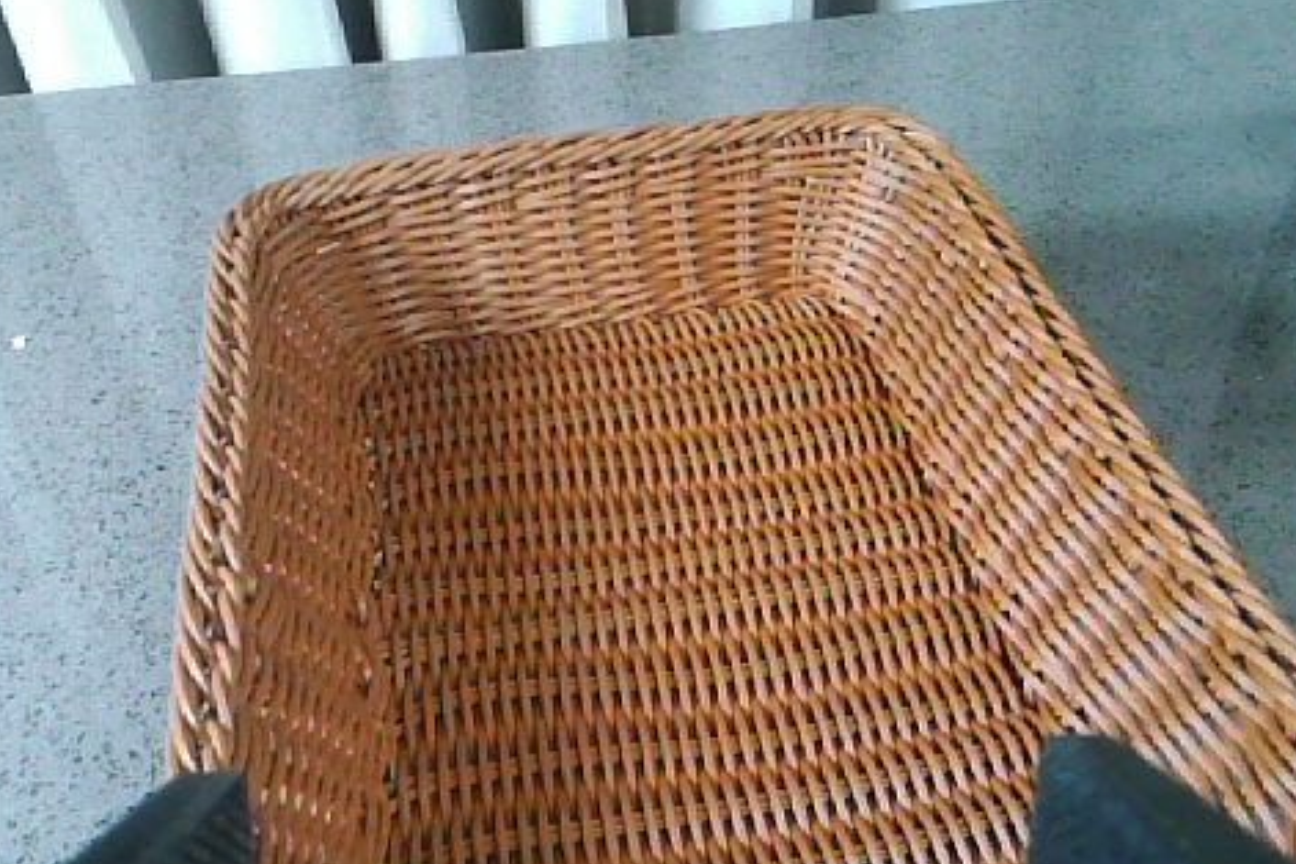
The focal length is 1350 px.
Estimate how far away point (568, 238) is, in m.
0.46
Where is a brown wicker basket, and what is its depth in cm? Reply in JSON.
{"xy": [683, 507], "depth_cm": 40.5}
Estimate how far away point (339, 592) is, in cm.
36.4
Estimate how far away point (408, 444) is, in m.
0.43
